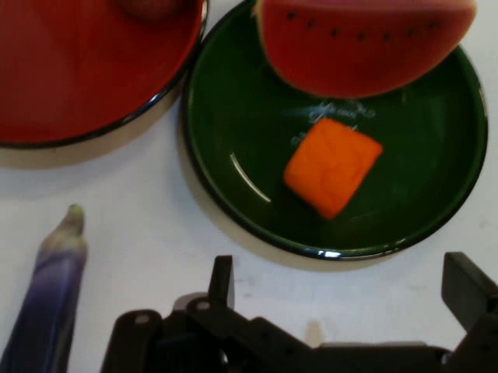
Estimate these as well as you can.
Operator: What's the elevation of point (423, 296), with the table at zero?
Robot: 0.0 inches
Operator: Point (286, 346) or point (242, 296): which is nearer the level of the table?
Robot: point (242, 296)
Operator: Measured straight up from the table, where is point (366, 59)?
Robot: 1.7 inches
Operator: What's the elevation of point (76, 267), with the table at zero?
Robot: 1.1 inches
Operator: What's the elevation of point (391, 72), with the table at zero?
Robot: 1.3 inches
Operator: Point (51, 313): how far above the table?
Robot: 1.3 inches
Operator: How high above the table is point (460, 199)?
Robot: 1.2 inches
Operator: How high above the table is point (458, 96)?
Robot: 0.7 inches
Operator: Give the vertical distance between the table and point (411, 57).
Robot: 1.8 inches
